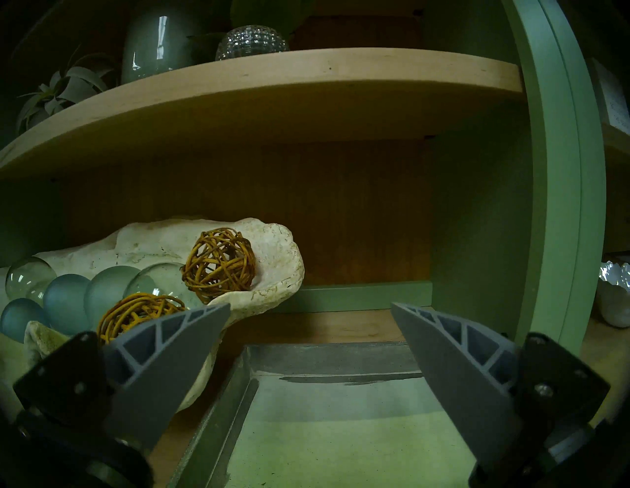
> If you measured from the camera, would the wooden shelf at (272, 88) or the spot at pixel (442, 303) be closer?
The wooden shelf at (272, 88) is nearer the lens.
